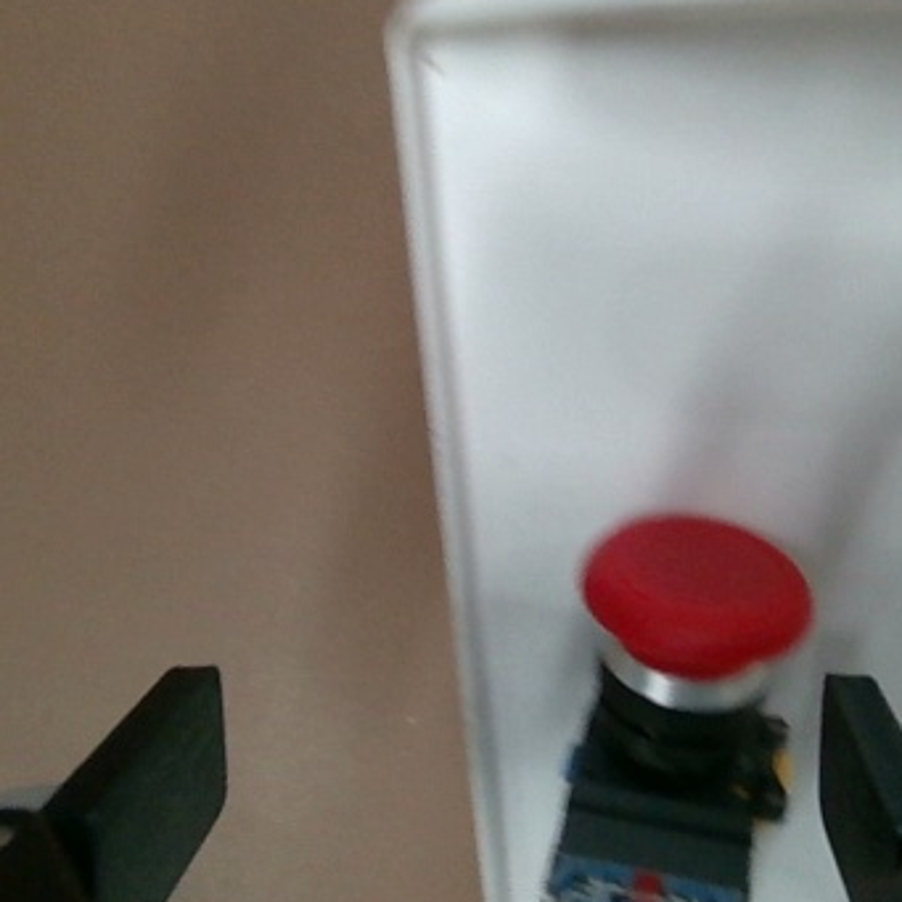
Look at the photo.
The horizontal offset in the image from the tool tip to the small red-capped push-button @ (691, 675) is 0.027 m right.
